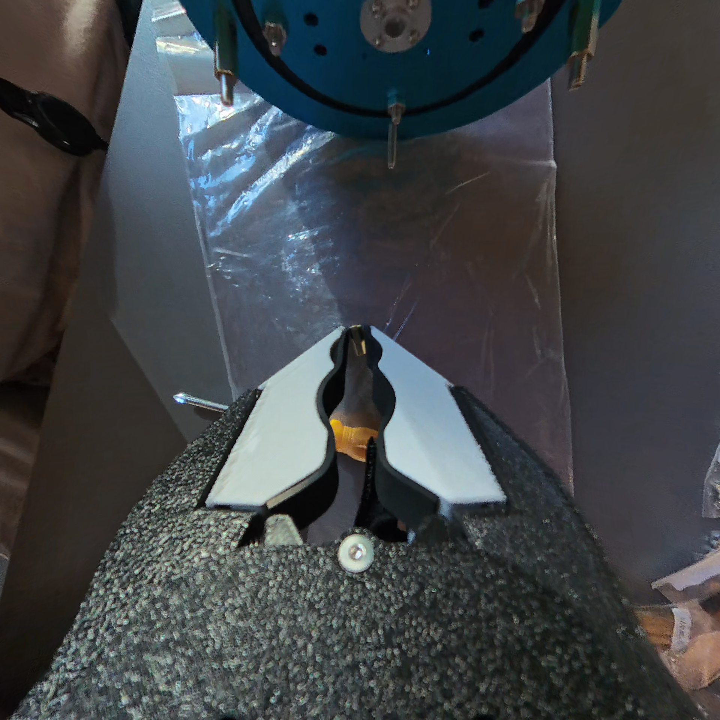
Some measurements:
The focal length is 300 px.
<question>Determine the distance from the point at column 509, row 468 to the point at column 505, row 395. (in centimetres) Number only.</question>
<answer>10.3</answer>
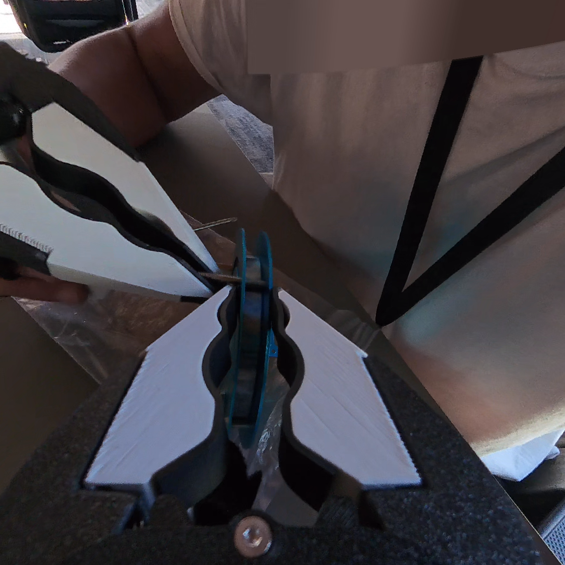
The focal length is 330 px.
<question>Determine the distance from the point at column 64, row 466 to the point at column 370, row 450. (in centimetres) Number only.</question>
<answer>6.2</answer>
